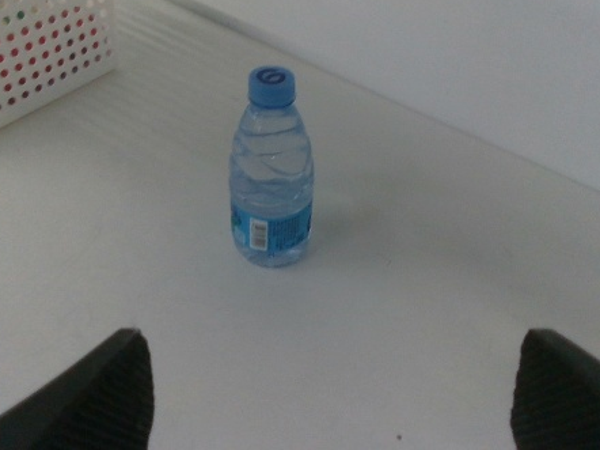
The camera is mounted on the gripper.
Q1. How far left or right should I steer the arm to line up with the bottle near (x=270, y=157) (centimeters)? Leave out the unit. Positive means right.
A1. -3.0

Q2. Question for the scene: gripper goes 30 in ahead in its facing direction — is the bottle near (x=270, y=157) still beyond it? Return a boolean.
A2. False

